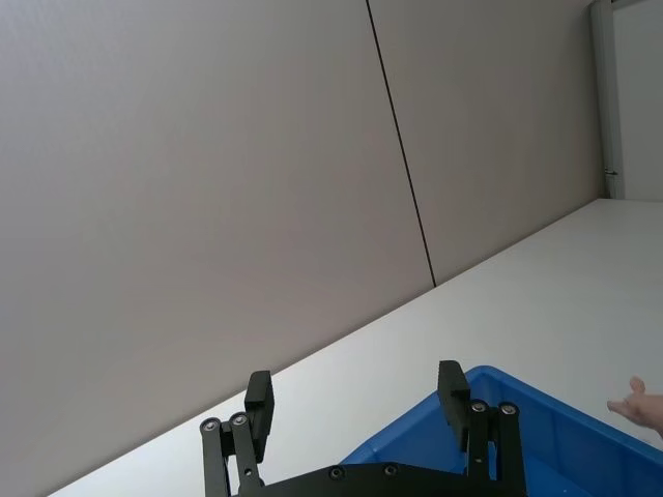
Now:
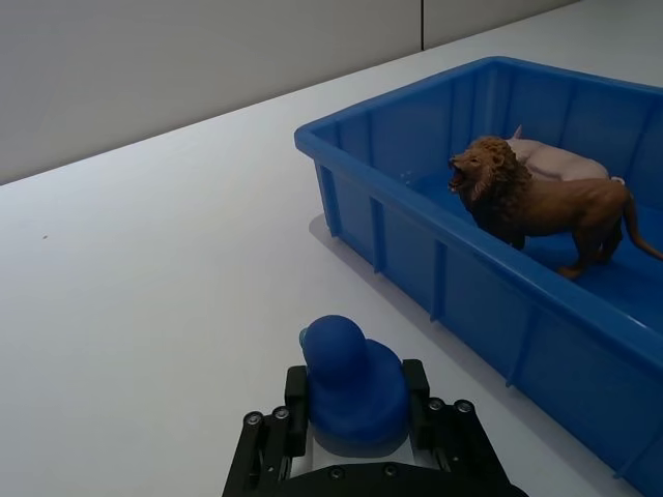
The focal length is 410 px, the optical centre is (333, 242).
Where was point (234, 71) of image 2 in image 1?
[272, 342]
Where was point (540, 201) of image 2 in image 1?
out of view
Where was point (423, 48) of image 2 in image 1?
[435, 283]
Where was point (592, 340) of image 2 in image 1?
on the gripper
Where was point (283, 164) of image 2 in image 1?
[314, 457]
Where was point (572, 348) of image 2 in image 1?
out of view
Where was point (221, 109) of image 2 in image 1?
hidden
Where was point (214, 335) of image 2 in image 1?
out of view
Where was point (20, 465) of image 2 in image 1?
out of view
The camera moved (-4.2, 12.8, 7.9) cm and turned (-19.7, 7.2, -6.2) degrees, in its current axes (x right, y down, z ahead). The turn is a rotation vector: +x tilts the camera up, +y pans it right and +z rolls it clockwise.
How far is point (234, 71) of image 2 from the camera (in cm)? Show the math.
Match in image 1: (272, 342)
Lens distortion: small
Corrected for the turn = (272, 342) rotated by (19.7, -7.2, 6.2) degrees = (217, 190)
Shift in y = 190 − 71 = 119 px
Pixels from centre = 190 − 242 = -52 px
Depth = (focal length × move down − pixels from centre × move ahead) ÷ shift = (410 × 12.8 − (-52) × 7.9) ÷ 119 = (5248 − (-410.8)) ÷ 119 = 5658.8 ÷ 119 = 47.6 cm
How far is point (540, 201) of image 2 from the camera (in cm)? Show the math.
Match in image 1: out of view, so can't triangulate
Estimated depth ≈ 18.7 cm
